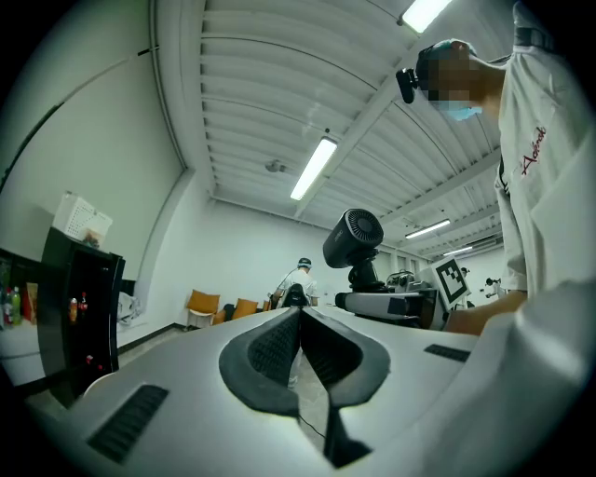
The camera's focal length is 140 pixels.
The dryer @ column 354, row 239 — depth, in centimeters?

19.9 cm

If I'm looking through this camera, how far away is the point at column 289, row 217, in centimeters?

329.2 cm

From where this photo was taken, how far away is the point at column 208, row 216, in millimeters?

2713 mm

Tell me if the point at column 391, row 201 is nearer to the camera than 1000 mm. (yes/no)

No

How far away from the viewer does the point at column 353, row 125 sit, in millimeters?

1337 mm

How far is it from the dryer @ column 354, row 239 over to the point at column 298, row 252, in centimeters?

303.9 cm

